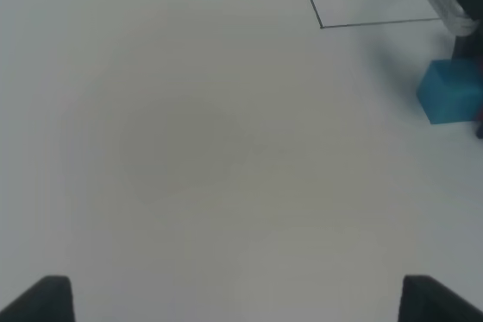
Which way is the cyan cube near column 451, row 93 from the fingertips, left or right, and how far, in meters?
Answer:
0.184 m right
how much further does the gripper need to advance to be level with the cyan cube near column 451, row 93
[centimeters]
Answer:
32.1 cm
